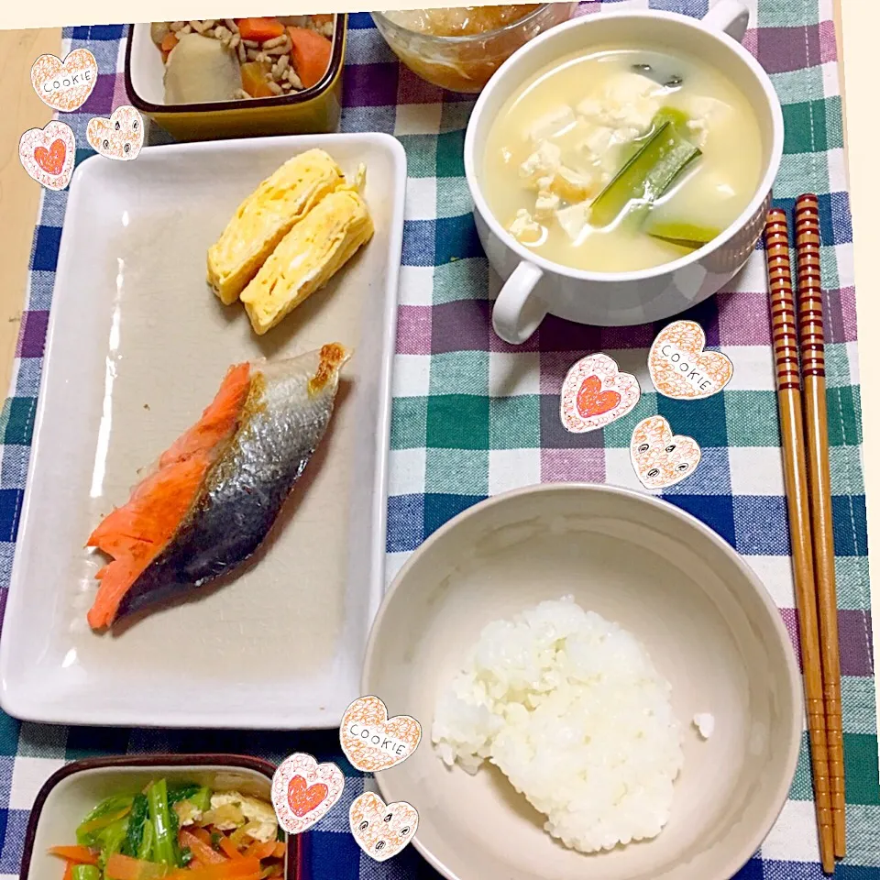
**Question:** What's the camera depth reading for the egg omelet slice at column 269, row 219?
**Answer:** Close to 18.9 in.

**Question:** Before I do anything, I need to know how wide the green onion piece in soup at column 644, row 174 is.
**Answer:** I'd say 0.6 in.

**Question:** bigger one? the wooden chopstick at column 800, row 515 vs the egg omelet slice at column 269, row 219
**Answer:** The wooden chopstick, by longest dimension.

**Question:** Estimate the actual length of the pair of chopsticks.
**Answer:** It's 8.5 in long.

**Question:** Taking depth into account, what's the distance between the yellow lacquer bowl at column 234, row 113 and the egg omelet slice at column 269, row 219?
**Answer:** Around 1.8 in, point to point.

